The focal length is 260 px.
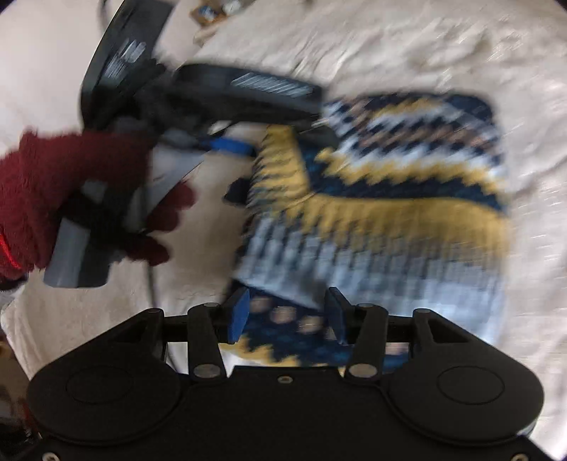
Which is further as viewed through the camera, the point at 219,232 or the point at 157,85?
the point at 219,232

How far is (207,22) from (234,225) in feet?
5.33

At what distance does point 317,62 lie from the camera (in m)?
0.37

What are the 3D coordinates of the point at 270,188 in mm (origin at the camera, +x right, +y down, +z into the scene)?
(-14, -37, 215)

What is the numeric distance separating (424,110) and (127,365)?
0.25 meters

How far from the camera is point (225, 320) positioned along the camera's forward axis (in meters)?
0.10

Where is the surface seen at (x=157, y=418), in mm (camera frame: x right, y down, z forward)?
(-26, 37, 38)

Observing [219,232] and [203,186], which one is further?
[203,186]

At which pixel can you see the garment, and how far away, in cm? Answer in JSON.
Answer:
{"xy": [390, 199], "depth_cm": 18.4}

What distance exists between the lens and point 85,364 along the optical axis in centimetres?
4.7

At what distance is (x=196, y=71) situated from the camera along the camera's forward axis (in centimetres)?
11.3

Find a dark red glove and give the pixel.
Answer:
(52, 192)

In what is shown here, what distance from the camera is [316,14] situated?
511 mm

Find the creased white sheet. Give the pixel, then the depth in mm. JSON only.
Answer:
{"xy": [461, 53], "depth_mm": 267}

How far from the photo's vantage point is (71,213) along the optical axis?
10.6cm

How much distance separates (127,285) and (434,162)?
371mm

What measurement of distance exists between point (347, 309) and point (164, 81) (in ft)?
0.47

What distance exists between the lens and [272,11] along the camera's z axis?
65.4 centimetres

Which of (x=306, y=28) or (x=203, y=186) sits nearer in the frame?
(x=203, y=186)

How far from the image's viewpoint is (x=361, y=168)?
203 mm
